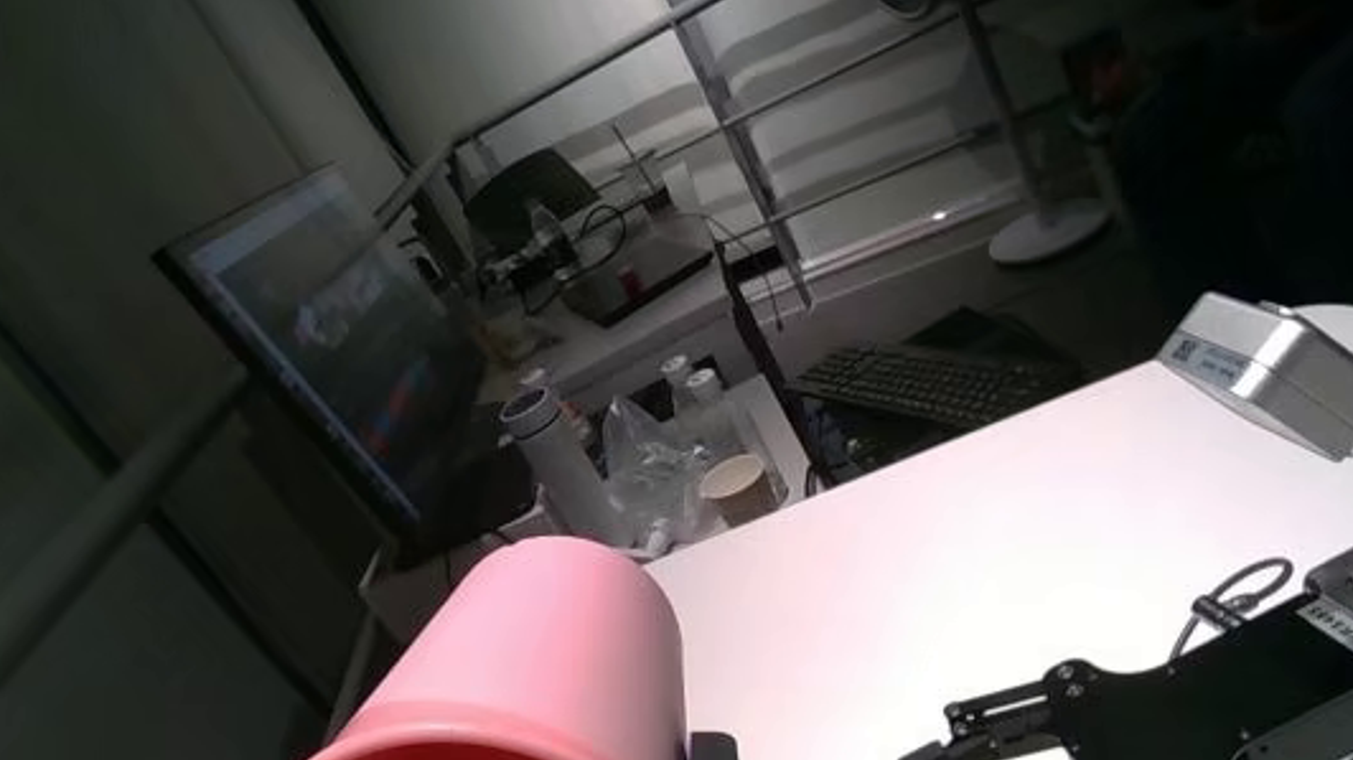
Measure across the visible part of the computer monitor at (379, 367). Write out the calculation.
True size ≈ 37.0 cm
Edges: (240, 208), (459, 459)
Size in the image = √((459 - 240)² + (459 - 208)²) = 333 px
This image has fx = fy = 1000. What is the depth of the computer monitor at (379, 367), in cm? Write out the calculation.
Depth = focal length × true size / size in the image = 1000 × 37.0 / 333 = 111.1 cm
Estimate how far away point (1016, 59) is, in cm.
280.9
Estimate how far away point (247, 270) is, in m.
0.980
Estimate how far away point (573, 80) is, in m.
3.088
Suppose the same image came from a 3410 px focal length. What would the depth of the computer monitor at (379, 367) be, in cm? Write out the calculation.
Depth = focal length × true size / size in the image = 3410 × 37.0 / 333 = 378.9 cm
